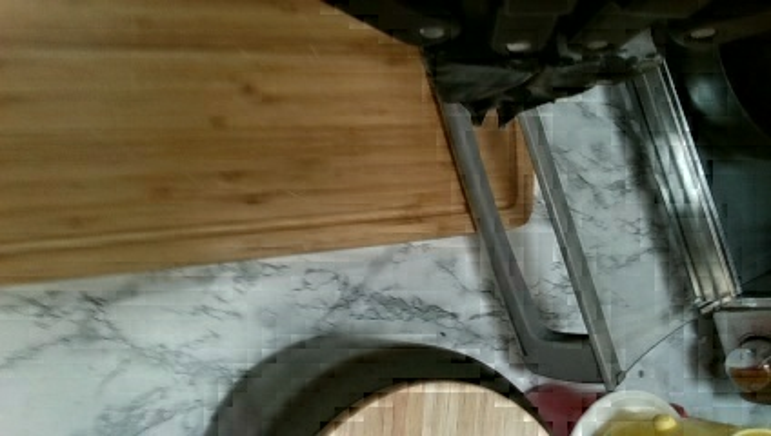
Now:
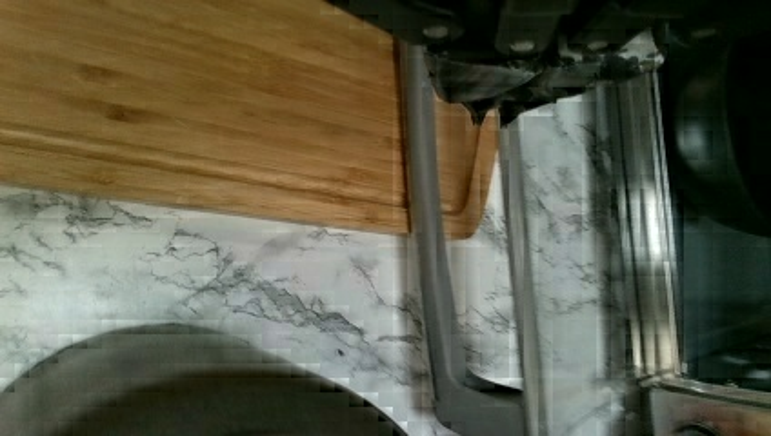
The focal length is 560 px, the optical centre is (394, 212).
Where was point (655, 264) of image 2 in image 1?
[695, 207]
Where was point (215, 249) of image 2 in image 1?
[335, 277]
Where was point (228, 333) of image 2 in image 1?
[358, 335]
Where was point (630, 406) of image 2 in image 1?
[701, 332]
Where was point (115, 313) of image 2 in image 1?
[279, 336]
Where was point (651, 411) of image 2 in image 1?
[718, 332]
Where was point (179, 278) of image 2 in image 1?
[316, 303]
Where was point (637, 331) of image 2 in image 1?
[690, 267]
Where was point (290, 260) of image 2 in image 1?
[389, 273]
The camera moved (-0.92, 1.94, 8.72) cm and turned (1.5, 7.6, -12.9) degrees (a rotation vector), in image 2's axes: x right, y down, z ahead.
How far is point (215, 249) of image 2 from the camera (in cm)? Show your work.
Same point in image 1: (335, 277)
Lens distortion: small
Without the rotation = (335, 277) rotated by (-1.5, -7.6, 12.9) degrees = (243, 270)
Parallax in x = 243 − 215 = 28 px
Pixels from centre = 243 − 394 = -151 px
Depth = (focal length × move right − pixels from centre × move ahead) / parallax = (560 × (-0.92) − (-151) × 8.72) / 28 = (-515.2 − (-1316.72)) / 28 = 801.52 / 28 = 28.6 cm
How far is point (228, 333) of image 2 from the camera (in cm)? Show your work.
Same point in image 1: (358, 335)
Lens distortion: small
Without the rotation = (358, 335) rotated by (-1.5, -7.6, 12.9) degrees = (253, 333)
Parallax in x = 253 − 228 = 25 px
Pixels from centre = 253 − 394 = -141 px
Depth = (focal length × move right − pixels from centre × move ahead) / parallax = (560 × (-0.92) − (-141) × 8.72) / 25 = (-515.2 − (-1229.52)) / 25 = 714.32 / 25 = 28.6 cm
